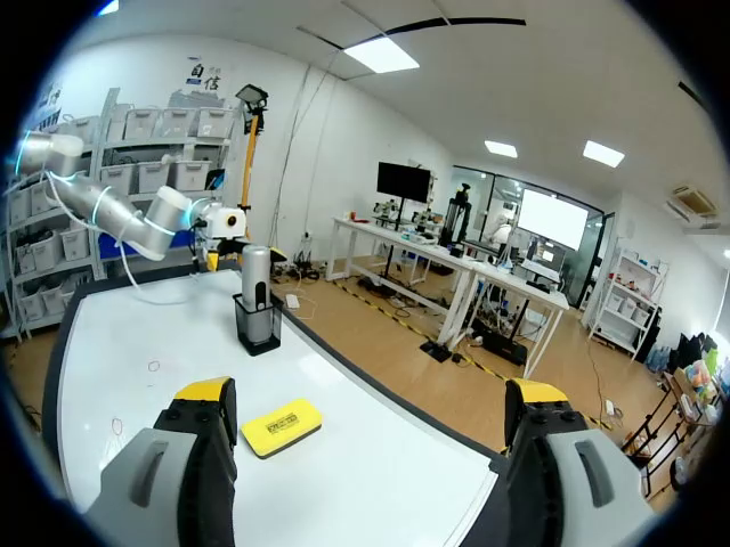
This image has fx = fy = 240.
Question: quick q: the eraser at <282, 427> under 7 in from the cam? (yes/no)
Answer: no

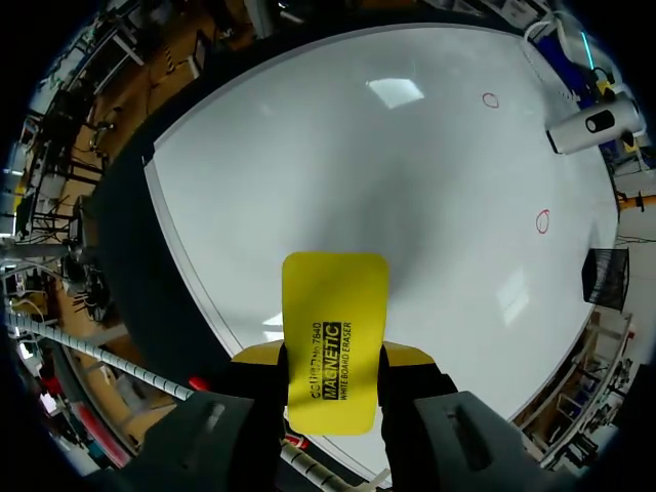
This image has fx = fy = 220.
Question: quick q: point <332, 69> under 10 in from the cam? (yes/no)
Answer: yes

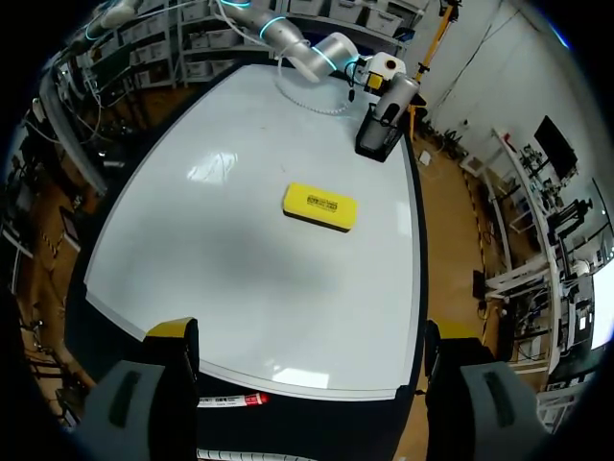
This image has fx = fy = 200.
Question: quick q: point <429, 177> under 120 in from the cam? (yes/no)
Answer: yes

